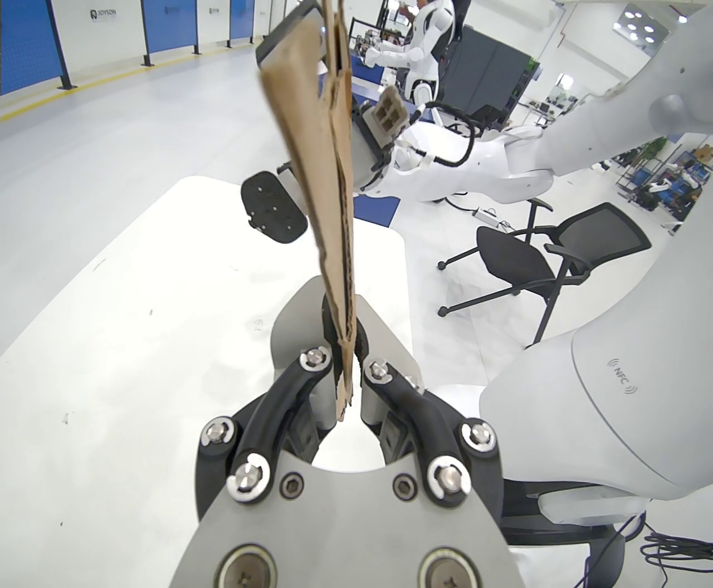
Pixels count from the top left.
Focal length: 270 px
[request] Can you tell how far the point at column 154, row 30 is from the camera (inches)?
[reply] Estimated at 116.2 inches.
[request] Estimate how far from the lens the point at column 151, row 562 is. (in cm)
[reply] Around 24.0 centimetres.
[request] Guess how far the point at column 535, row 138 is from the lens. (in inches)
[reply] Estimated at 14.4 inches.
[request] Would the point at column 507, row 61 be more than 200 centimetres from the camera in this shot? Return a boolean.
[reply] True
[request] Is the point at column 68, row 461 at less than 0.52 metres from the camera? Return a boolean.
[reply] True
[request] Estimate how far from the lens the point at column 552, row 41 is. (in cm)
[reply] I'd say 413.9 centimetres.
